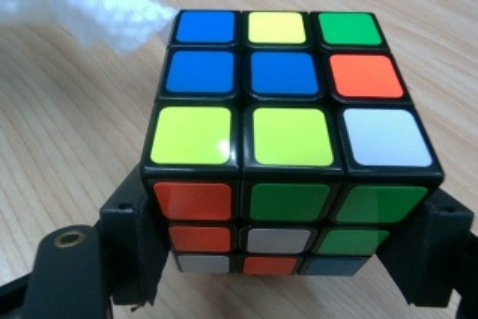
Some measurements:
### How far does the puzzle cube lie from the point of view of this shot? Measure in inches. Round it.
2 in

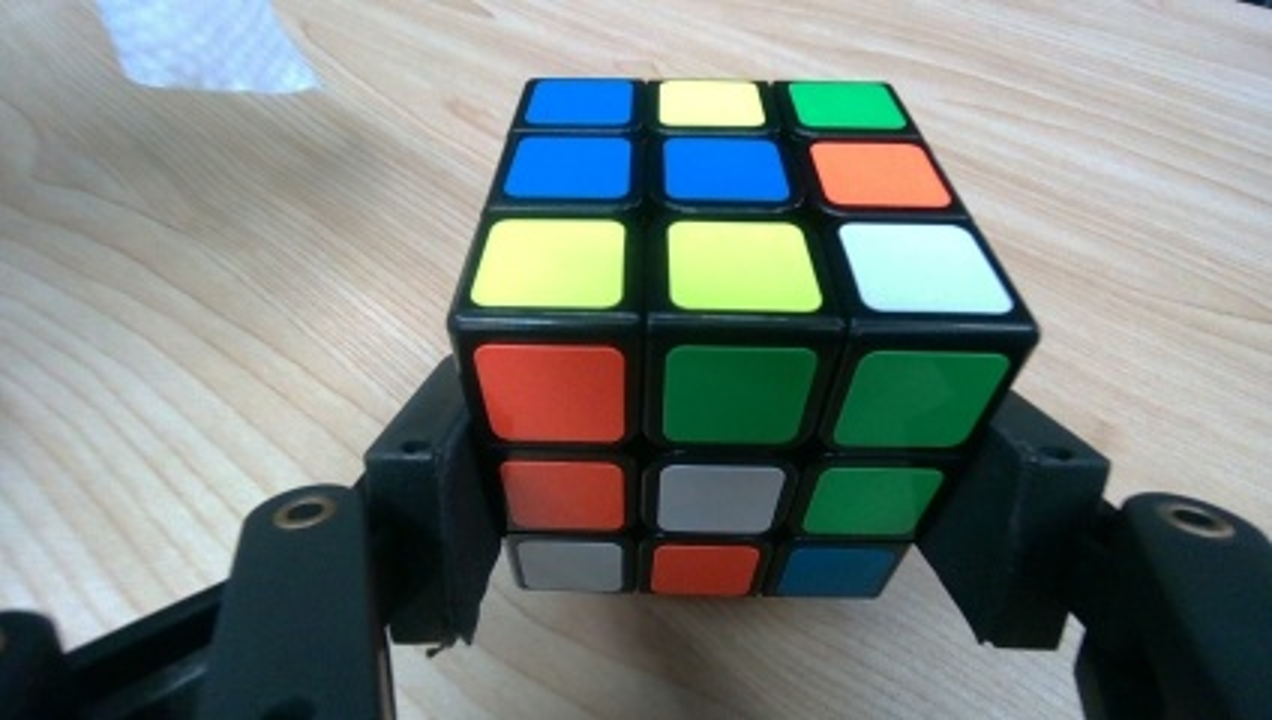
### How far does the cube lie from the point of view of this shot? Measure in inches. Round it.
2 in

